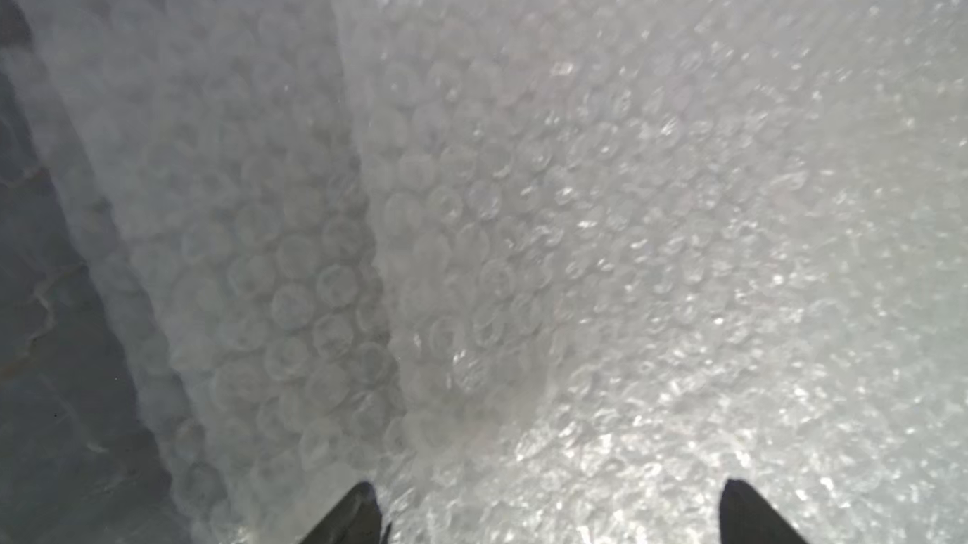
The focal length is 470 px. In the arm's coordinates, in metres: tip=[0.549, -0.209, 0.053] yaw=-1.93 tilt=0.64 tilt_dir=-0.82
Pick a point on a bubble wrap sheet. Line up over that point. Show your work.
Bubble wrap sheet: at (176, 81)
Going straight down, the gripper lands at: (505, 435)
Offset right in the picture: about -0.083 m
Offset up in the picture: about 0.085 m
Picture right, in the arm's axes = (cos(yaw), sin(yaw)) = (cos(-1.93), sin(-1.93)) = (-0.352, -0.936)
Picture up, in the arm's axes = (-sin(yaw), cos(yaw)) = (0.936, -0.352)
Move = offset right * picture right + offset up * picture up = -0.083 * (-0.352, -0.936) + 0.085 * (0.936, -0.352) = (0.109, 0.048) m
New position = tip + move = (0.549, -0.209) + (0.109, 0.048) = (0.658, -0.161) m
Length of the move = sqrt(0.109^2 + 0.048^2) = 0.119 m
Lined up before moving (within 0.02 m)? 0.119 >= 0.02, so no
